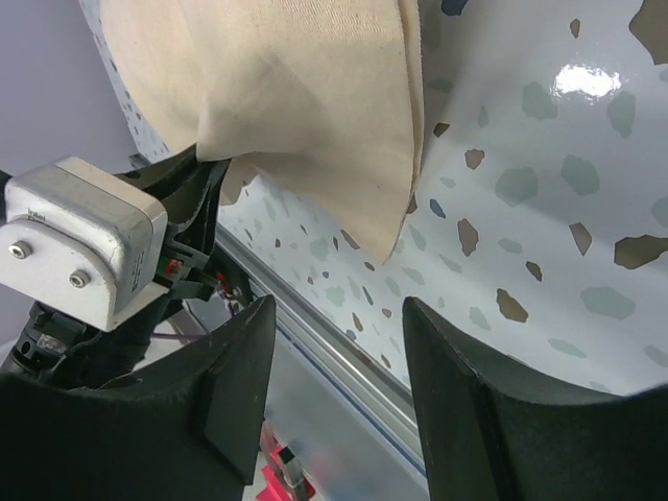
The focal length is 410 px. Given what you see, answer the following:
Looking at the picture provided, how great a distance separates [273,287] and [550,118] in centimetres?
36.5

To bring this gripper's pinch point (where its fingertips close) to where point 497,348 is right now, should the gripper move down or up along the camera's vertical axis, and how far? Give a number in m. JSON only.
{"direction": "down", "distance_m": 0.032}

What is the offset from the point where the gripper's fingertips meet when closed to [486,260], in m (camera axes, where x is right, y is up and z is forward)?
(0.072, 0.016, 0.051)

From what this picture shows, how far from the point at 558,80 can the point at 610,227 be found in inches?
2.18

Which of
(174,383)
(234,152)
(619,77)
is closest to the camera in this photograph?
(174,383)

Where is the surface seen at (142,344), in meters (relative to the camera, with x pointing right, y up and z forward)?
(-0.109, -0.048, 0.222)

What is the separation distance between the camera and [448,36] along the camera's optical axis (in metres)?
0.16

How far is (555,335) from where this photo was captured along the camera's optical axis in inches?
7.47

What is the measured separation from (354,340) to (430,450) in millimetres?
262

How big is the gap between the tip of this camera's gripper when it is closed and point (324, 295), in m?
0.22

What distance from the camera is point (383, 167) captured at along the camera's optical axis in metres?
0.21

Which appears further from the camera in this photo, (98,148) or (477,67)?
(98,148)

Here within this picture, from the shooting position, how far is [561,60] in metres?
0.14

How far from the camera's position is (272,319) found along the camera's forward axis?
139 mm

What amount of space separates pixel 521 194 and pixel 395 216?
0.08m

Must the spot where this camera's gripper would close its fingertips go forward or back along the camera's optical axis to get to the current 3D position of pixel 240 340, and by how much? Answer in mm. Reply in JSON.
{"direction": "back", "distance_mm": 49}

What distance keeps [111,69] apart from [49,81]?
10.4cm

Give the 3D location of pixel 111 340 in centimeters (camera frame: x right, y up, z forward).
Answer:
(-11.7, -4.2, 20.6)

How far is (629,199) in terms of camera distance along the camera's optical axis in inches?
5.45

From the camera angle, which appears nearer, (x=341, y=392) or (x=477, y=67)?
(x=477, y=67)

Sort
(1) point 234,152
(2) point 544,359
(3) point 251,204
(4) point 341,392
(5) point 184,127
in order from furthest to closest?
(4) point 341,392
(3) point 251,204
(5) point 184,127
(1) point 234,152
(2) point 544,359

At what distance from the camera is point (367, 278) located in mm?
297

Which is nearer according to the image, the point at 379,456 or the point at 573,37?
the point at 573,37

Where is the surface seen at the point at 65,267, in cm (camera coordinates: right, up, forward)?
(-8.9, -0.3, 13.0)

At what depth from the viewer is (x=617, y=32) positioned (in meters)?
0.12

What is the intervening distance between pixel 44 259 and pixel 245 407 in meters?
0.08

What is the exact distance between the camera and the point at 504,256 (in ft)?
0.63
